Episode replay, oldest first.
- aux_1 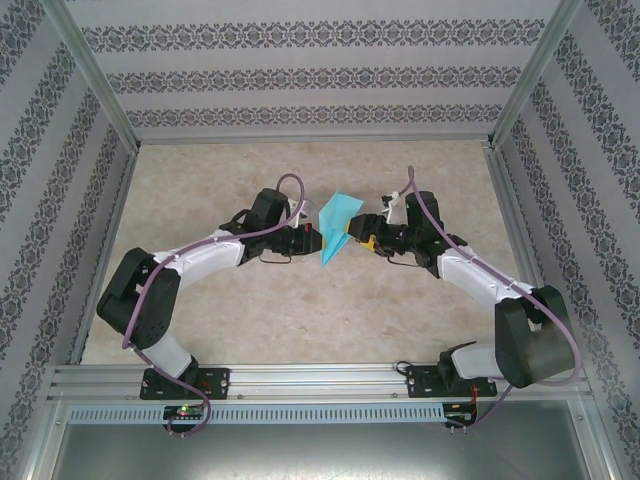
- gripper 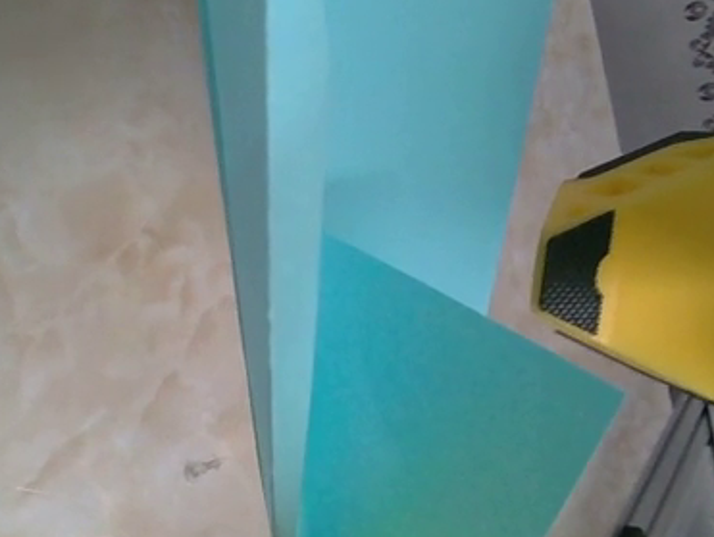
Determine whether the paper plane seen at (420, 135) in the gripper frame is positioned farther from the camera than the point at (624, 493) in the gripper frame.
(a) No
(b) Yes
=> a
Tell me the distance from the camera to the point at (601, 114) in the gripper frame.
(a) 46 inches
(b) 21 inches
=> b
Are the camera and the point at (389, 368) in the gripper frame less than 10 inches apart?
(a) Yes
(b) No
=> a
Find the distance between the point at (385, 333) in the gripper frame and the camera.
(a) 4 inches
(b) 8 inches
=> a
